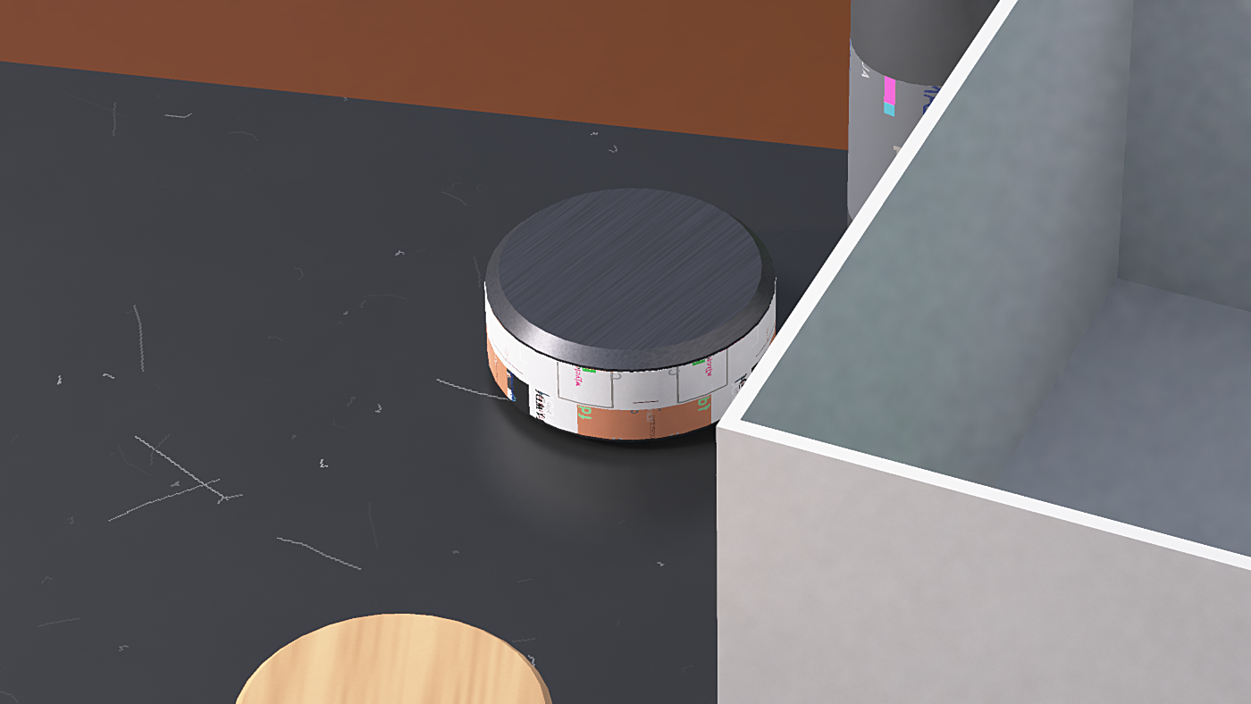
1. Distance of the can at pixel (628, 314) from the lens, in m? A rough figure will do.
1.5
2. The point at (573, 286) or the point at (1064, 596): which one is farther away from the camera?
point at (573, 286)
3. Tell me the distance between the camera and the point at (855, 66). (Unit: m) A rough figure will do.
1.5
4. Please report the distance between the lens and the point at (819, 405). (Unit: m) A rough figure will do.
1.3
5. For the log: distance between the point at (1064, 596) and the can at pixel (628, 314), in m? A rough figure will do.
0.3
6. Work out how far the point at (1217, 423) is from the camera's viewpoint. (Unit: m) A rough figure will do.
1.5
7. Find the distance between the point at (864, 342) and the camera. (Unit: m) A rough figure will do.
1.3
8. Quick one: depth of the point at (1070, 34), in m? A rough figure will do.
1.4
